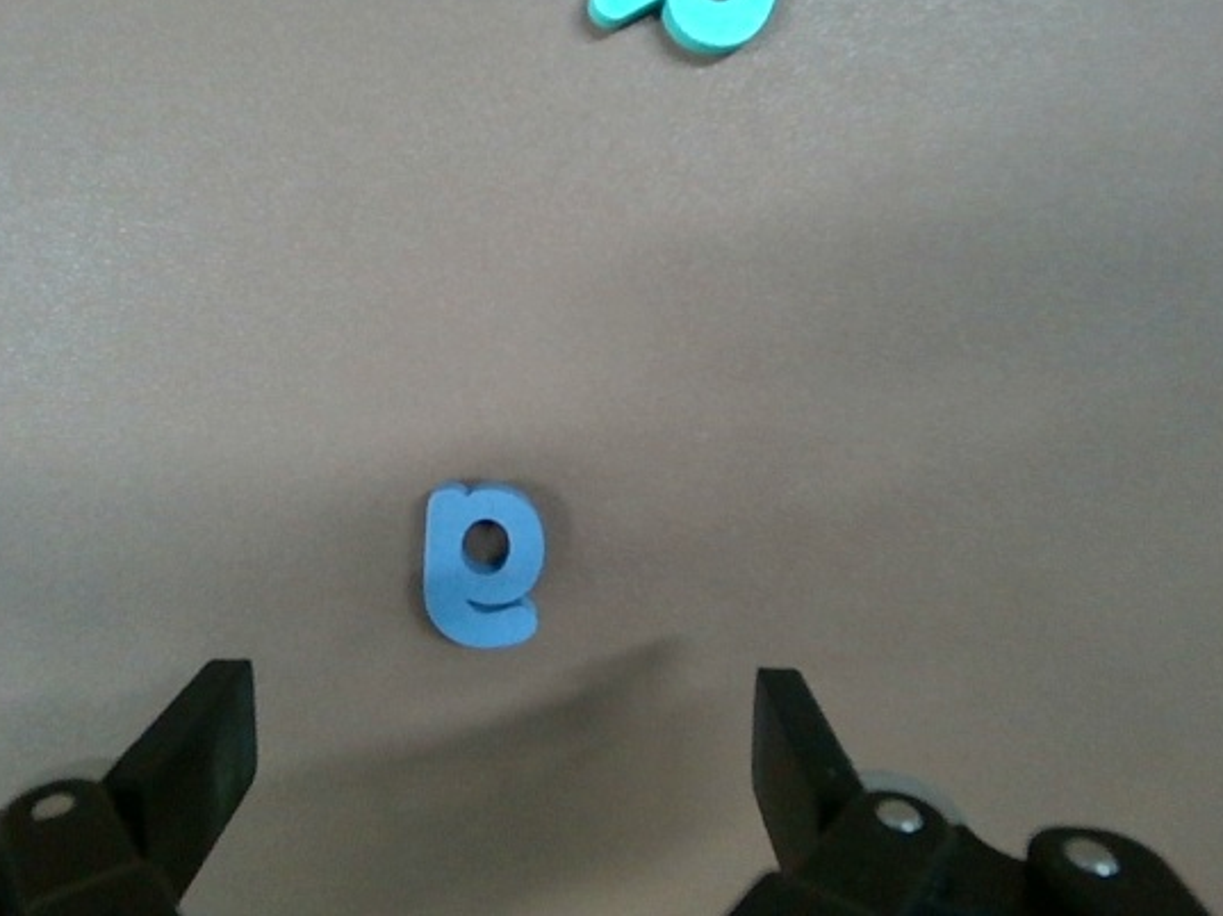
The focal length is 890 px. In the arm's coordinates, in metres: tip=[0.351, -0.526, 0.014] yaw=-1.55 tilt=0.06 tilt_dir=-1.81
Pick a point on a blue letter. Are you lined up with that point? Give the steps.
Blue letter: pixel (479, 607)
Where the gripper would land: (505, 663)
Offset right in the image ≈ -0.006 m
Offset up in the image ≈ 0.014 m
Image right, in the arm's axes = (cos(yaw), sin(yaw)) = (cos(-1.55), sin(-1.55)) = (0.021, -1.000)
Image up, in the arm's axes = (-sin(yaw), cos(yaw)) = (1.000, 0.021)
Move = offset right × image right + offset up × image up = -0.006 × (0.021, -1.000) + 0.014 × (1.000, 0.021) = (0.014, 0.006) m
New position = tip + move = (0.351, -0.526) + (0.014, 0.006) = (0.365, -0.520) m
Length of the move = √(0.014² + 0.006²) = 0.015 m
Lined up (within 0.02 m)? 0.015 < 0.02, so yes
